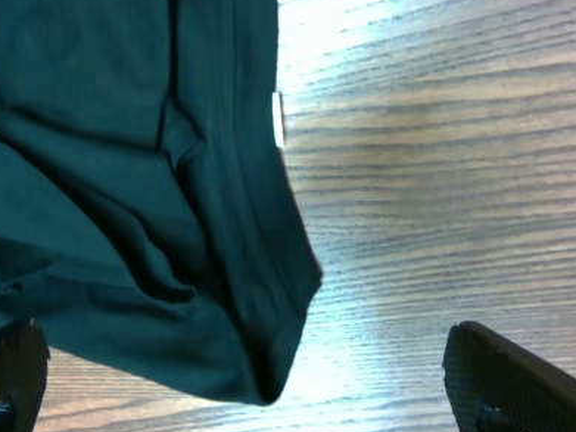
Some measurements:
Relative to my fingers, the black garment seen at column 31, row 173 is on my left.
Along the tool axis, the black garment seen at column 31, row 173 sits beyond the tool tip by 15.8 cm.
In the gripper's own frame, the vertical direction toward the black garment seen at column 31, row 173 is down.
